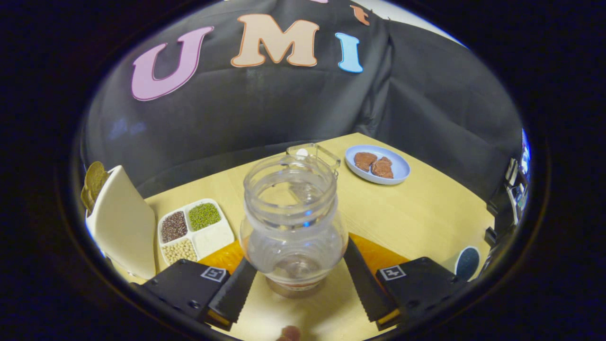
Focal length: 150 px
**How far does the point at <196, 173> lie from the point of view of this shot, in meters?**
0.443 meters

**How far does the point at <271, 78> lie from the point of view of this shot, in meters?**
0.410 meters

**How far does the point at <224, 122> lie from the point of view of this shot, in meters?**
0.418 meters

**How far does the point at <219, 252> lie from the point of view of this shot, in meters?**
0.095 meters

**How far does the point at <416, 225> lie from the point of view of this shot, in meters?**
0.247 meters

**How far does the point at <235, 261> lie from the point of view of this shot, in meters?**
0.088 meters

